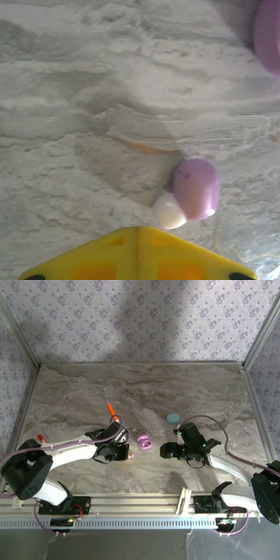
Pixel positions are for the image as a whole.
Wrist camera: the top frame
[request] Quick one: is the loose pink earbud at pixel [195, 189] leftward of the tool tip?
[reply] no
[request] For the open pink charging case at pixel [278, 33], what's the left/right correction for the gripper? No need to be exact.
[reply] Maybe 0.04m right.
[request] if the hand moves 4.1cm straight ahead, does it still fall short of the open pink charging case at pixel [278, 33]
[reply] no
